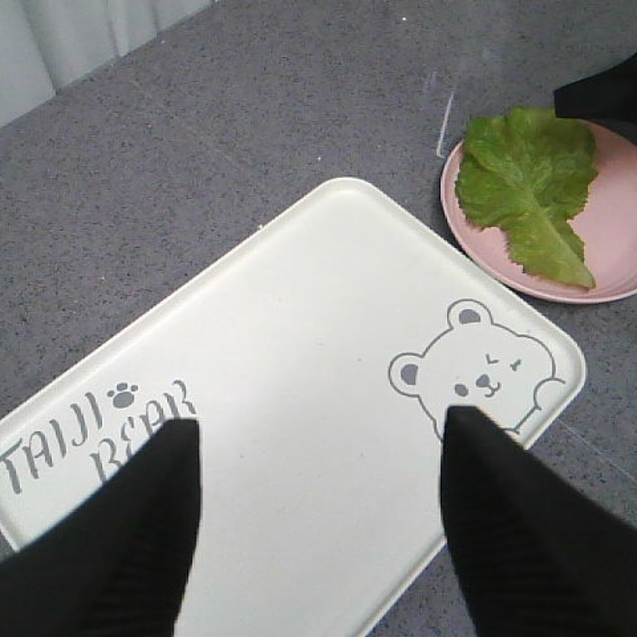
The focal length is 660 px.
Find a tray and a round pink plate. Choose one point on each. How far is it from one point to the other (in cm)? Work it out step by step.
Tray: pixel (320, 351), depth ~ 49.5 cm
Round pink plate: pixel (629, 226), depth ~ 56.1 cm
Offset across the image ~ 28.2 cm
Depth offset = 56.1 - 49.5 = 6.6 cm
Total distance = sqrt(offset across the image**2 + depth offset**2) = sqrt(28.2**2 + 6.6**2) = 29.0 cm
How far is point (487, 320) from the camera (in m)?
0.513
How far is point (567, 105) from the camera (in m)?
0.518
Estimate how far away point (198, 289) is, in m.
0.517
